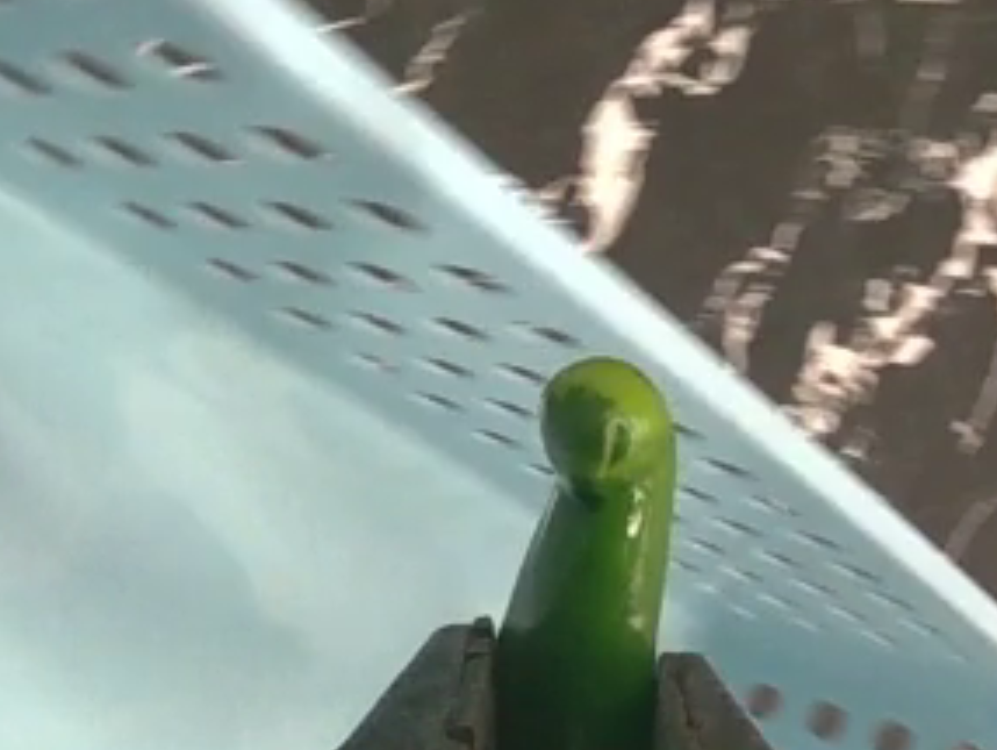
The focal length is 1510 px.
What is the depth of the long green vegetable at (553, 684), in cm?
13.5
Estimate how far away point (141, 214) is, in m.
0.193
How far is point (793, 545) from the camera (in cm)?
24.7
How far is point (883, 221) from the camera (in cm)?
37.2
